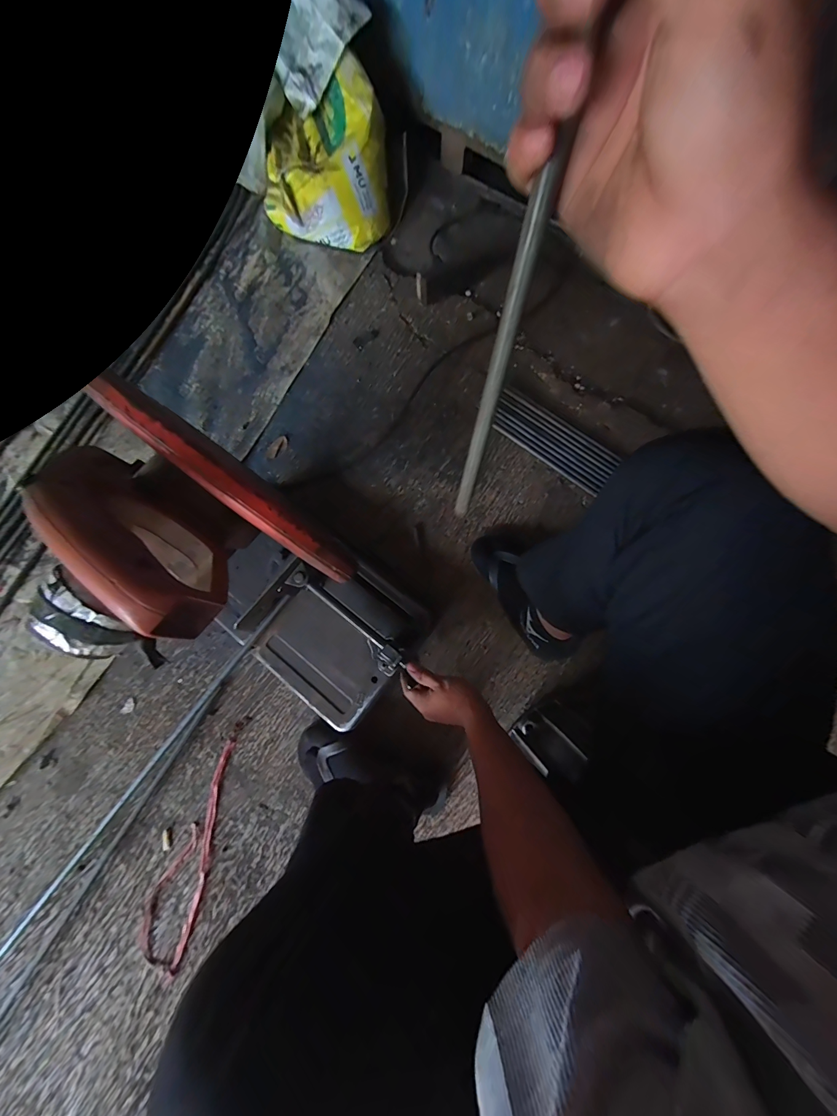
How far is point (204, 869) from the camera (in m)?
0.64
